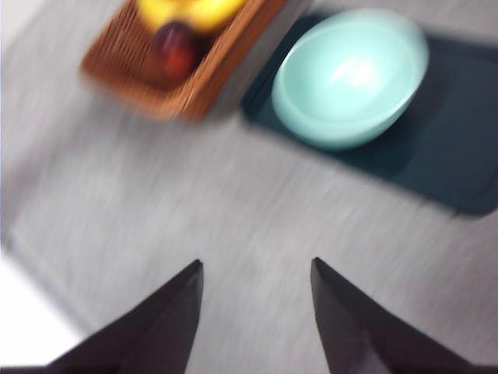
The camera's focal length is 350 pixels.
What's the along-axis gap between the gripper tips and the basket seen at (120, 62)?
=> 38.3 cm
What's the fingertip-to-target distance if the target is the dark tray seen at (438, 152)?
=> 24.6 cm
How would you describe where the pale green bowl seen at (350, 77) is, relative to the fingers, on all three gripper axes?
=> right 9.6 cm; up 4.5 cm; forward 26.8 cm
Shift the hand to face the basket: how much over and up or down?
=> left 17.6 cm; up 5.6 cm
